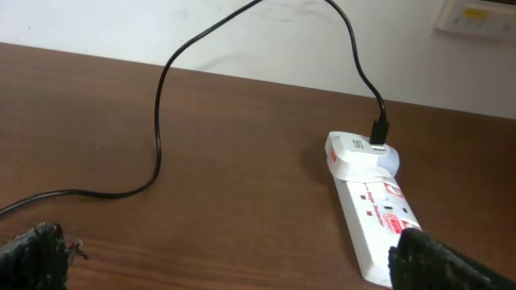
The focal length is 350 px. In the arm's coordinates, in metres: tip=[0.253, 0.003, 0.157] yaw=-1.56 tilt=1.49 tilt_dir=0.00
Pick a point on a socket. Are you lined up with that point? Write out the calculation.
Socket: at (376, 203)
Where the gripper would land if lowered vertically: below the image
Gap right in the image ~ 0.159 m
Gap up in the image ~ 0.186 m
Image right, in the arm's axes = (cos(yaw), sin(yaw)) = (cos(-1.56), sin(-1.56)) = (0.011, -1.000)
Image up, in the arm's axes = (-sin(yaw), cos(yaw)) = (1.000, 0.011)
Move = gap right * image right + gap up * image up = 0.159 * (0.011, -1.000) + 0.186 * (1.000, 0.011) = (0.188, -0.157) m
New position = tip + move = (0.253, 0.003) + (0.188, -0.157) = (0.441, -0.154) m
Length of the move = sqrt(0.188**2 + (-0.157)**2) = 0.245 m
Lined up (within 0.02 m)? 0.245 >= 0.02, so no
